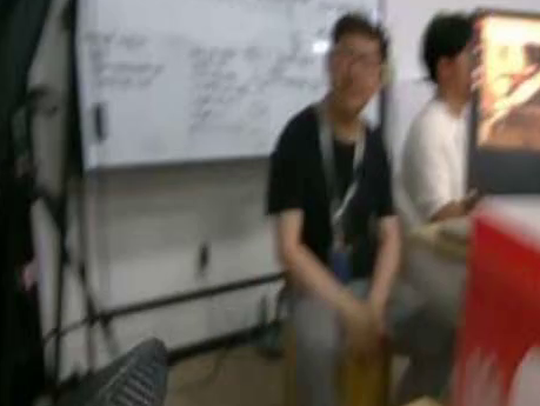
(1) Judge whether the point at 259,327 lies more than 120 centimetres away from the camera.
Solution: yes
